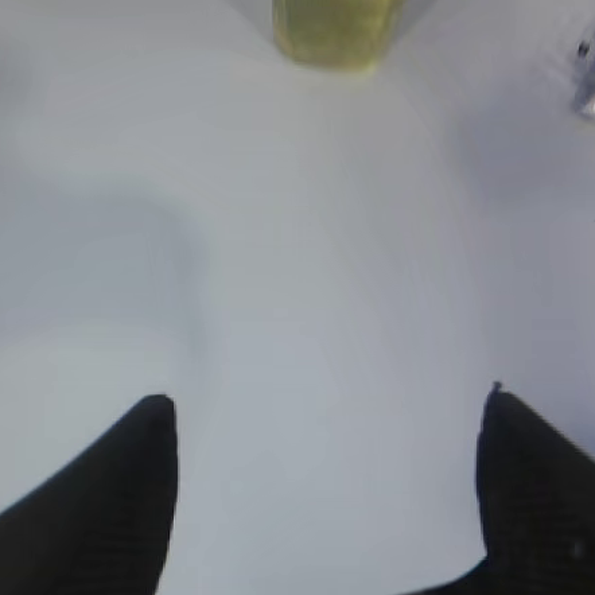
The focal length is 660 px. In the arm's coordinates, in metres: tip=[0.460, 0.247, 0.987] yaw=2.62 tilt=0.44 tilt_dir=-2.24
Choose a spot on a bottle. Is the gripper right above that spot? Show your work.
Bottle: pixel (335, 10)
Where the gripper would land: (294, 352)
Offset right in the image ≈ 0.015 m
Offset up in the image ≈ 0.153 m
Image right, in the arm's axes = (cos(yaw), sin(yaw)) = (cos(2.62), sin(2.62)) = (-0.867, 0.498)
Image up, in the arm's axes = (-sin(yaw), cos(yaw)) = (-0.498, -0.867)
Move = offset right × image right + offset up × image up = 0.015 × (-0.867, 0.498) + 0.153 × (-0.498, -0.867) = (-0.089, -0.125) m
New position = tip + move = (0.460, 0.247) + (-0.089, -0.125) = (0.371, 0.122) m
Distance to move = √((-0.089)² + (-0.125)²) = 0.153 m
Lined up (within 0.02 m)? 0.153 ≥ 0.02, so no
